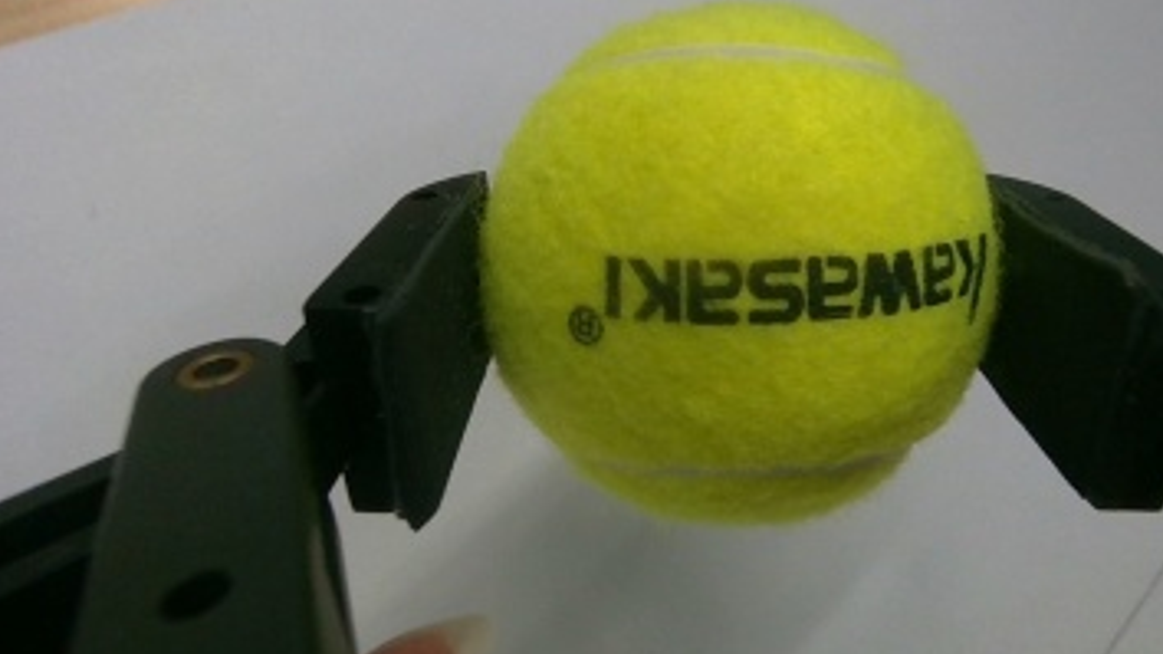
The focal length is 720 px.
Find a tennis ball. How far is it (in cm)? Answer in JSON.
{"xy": [737, 244], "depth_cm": 6.2}
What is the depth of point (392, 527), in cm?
15.2
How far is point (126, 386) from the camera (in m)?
0.16
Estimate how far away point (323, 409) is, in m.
0.07
